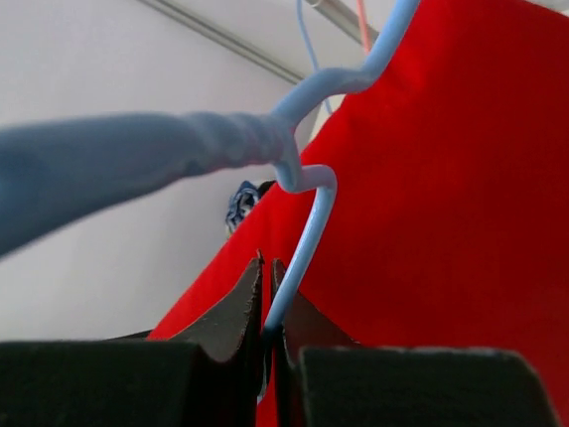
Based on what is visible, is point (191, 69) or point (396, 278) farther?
point (191, 69)

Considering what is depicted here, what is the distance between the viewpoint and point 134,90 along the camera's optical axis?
2.915 feet

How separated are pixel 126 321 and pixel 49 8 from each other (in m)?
0.71

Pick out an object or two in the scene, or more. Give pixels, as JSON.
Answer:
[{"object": "blue hanger", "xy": [309, 228]}]

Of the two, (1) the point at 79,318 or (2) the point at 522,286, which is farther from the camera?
(1) the point at 79,318

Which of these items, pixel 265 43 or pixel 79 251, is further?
pixel 265 43

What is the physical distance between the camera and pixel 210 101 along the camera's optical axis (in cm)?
97.1

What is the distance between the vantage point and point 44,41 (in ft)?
2.62

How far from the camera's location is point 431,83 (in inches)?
6.90

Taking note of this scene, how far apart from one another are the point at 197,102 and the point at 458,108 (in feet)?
2.84

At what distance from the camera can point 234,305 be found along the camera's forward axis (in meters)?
0.10

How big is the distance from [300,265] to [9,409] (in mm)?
89

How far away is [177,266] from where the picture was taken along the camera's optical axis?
97.7cm

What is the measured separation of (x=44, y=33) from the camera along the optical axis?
796mm

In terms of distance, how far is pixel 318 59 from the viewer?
3.079ft

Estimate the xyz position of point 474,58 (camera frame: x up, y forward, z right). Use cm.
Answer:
(7.1, 17.6, 8.6)

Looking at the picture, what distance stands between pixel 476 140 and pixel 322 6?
0.28 m

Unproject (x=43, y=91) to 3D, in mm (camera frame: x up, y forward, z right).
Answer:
(259, 807, -514)
